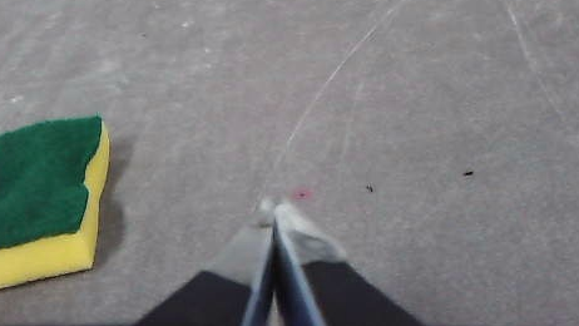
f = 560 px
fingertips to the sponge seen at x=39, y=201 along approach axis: 13.9cm
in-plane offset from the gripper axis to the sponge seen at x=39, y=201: left by 12.0cm, down by 7.6cm
